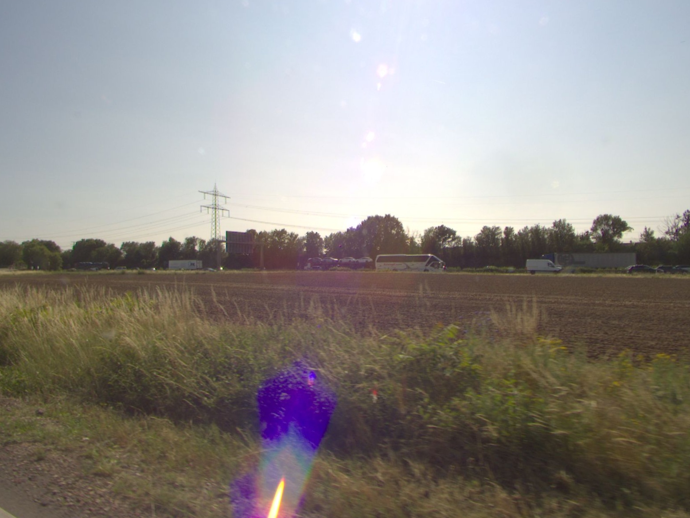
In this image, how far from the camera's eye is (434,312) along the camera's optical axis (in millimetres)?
15392

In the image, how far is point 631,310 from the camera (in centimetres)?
1698

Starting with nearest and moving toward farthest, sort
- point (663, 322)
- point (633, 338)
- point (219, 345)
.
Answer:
point (219, 345), point (633, 338), point (663, 322)

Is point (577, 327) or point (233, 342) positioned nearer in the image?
point (233, 342)

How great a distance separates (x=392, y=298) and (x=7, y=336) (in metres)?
16.6

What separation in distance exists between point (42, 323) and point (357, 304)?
40.9ft

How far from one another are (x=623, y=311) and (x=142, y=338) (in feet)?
55.1

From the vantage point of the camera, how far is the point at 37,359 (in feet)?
21.3

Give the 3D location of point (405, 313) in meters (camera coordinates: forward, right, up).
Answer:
(15.08, 2.08, -1.81)

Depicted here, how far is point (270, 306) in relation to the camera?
16.9 meters

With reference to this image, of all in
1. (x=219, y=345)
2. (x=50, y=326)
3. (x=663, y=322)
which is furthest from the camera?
(x=663, y=322)

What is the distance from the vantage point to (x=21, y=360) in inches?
242

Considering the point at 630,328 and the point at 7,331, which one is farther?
the point at 630,328

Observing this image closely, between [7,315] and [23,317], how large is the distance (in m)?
0.37

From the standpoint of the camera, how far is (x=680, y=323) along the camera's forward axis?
1299 cm

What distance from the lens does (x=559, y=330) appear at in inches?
434

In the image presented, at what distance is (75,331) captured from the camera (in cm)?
681

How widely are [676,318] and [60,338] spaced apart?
16.9 meters

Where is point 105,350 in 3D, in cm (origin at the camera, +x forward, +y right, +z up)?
(589, -333, -123)

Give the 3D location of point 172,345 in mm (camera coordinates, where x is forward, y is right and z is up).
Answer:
(5842, -2370, -1136)

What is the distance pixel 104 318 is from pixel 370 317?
25.6ft

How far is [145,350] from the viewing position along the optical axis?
6052 mm

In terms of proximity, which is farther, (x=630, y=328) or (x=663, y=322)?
(x=663, y=322)
